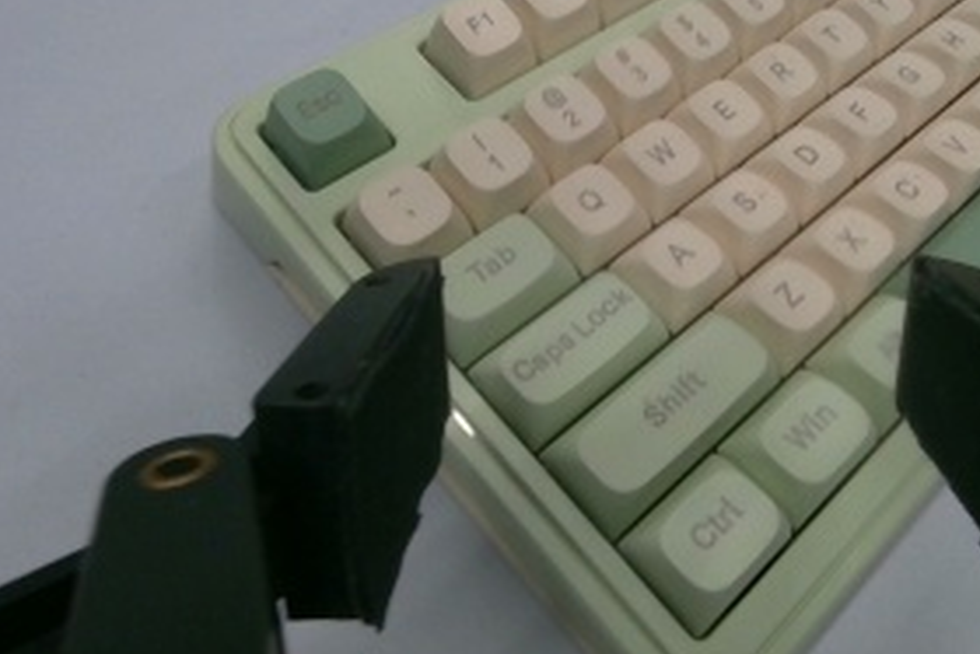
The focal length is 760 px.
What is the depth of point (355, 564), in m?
0.069
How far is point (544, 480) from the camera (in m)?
0.120
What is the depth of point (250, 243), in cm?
16.6
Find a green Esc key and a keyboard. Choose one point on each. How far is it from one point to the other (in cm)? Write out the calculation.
Green Esc key: at (323, 134), depth ≈ 13.9 cm
Keyboard: at (890, 54), depth ≈ 18.2 cm
Offset in the image plane ≈ 12.4 cm
Depth offset = 18.2 - 13.9 = 4.3 cm
Total distance = √(offset in the image plane² + depth offset²) = √(12.4² + 4.3²) = 13.1 cm
